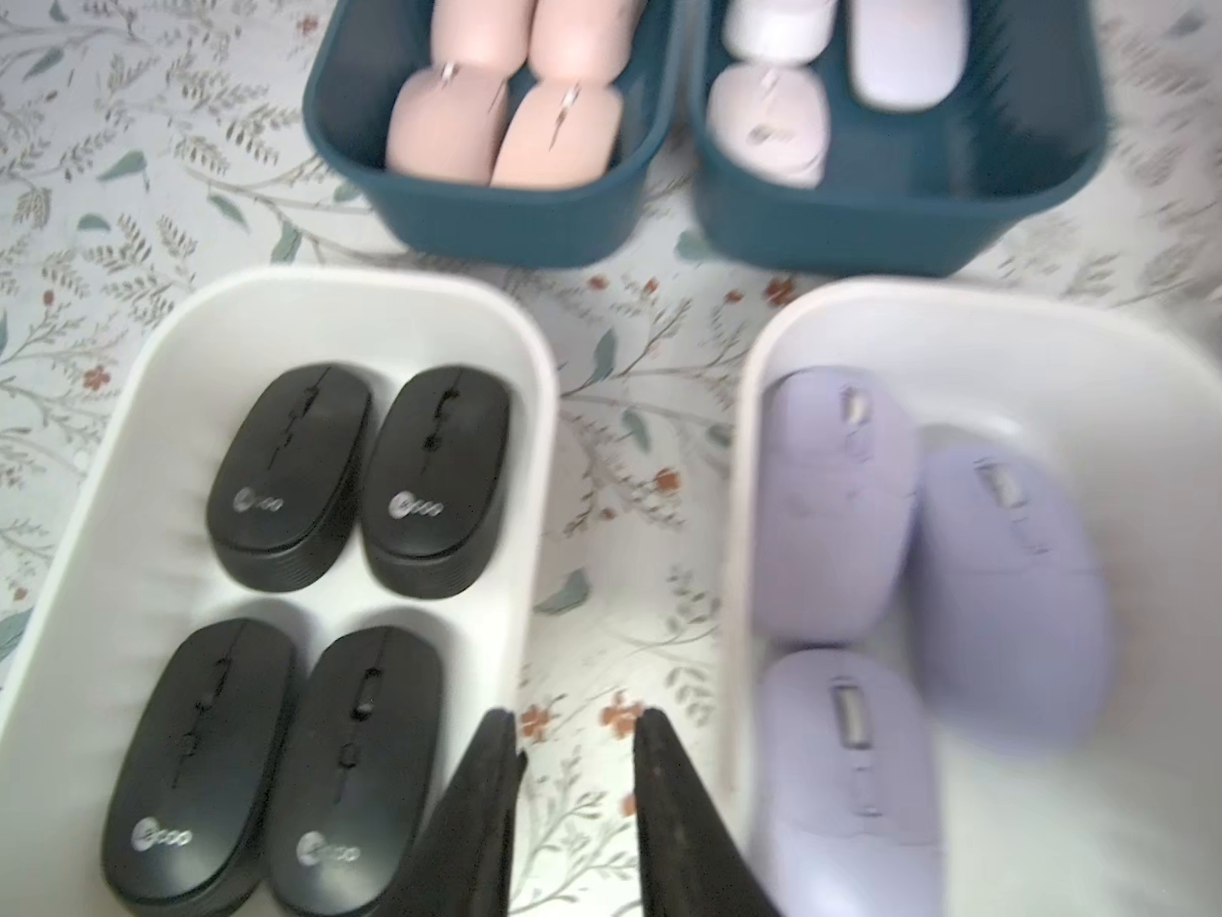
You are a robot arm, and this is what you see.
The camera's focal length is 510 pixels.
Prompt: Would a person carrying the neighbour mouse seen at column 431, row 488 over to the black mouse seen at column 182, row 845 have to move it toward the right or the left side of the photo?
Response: left

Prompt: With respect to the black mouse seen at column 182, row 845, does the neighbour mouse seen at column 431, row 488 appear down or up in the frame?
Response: up

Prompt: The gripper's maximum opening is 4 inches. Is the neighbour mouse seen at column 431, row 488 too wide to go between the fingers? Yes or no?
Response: No.

